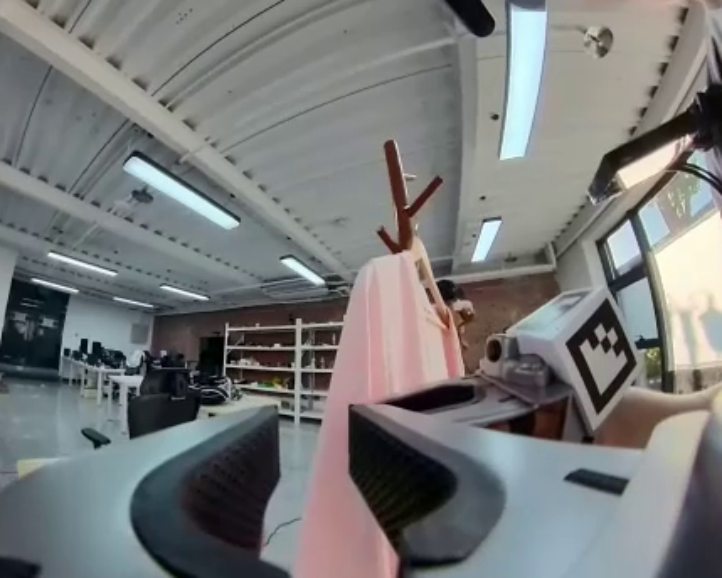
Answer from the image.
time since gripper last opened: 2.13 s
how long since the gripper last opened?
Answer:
2.13 s
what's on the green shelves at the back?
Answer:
The shelves are white, with assorted small items.
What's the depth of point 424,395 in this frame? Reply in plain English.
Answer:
It's 0.7 feet away.
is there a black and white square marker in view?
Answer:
Yes, there's one on the right.
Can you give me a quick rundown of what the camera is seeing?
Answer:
It's a wide-angle view of an indoor workspace, with dark-padded gripper jaws up close and pink fabric hanging from a wooden stand just past them. Behind that are white shelves, desks, a black office chair and a brick-coloured wall. Strip lights hang from the ceiling and there are windows on the right.
